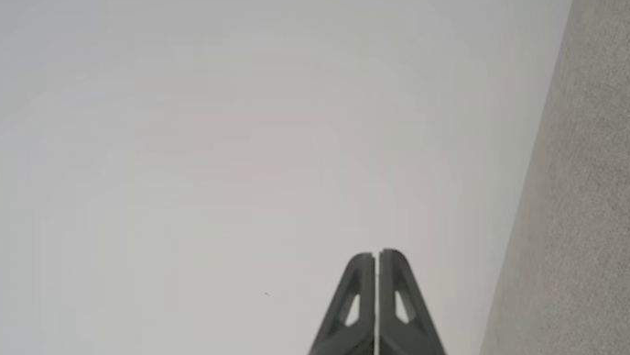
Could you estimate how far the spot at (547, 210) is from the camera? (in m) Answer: Roughly 0.324m.
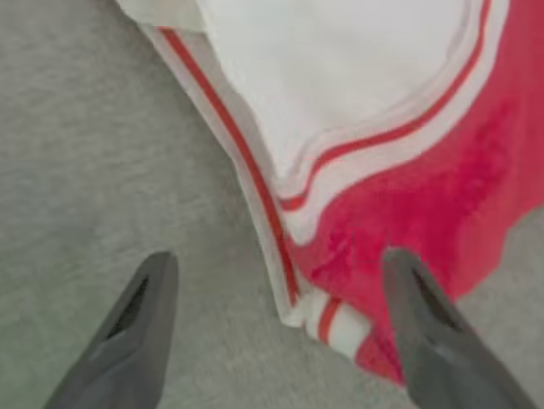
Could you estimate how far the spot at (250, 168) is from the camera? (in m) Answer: Roughly 0.155m.
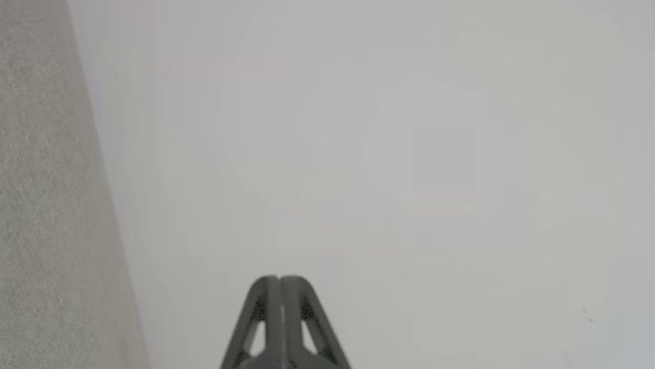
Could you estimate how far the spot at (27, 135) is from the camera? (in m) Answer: Roughly 0.264m.
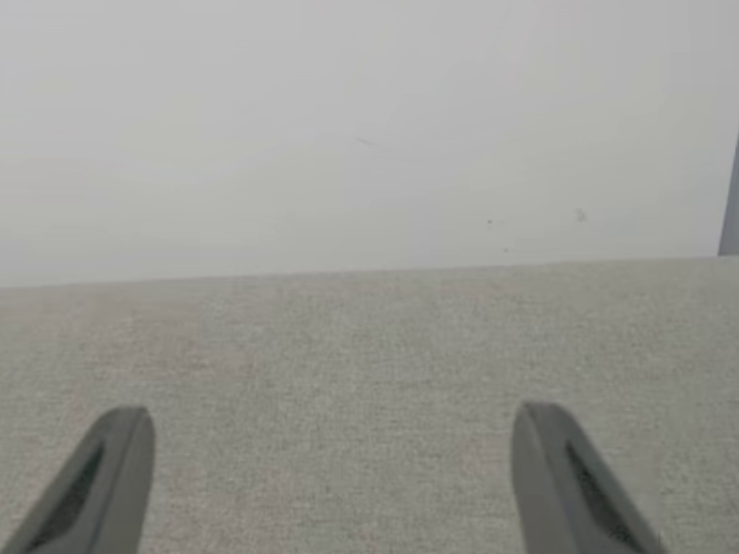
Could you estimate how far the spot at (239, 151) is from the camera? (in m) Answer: Roughly 0.626m.
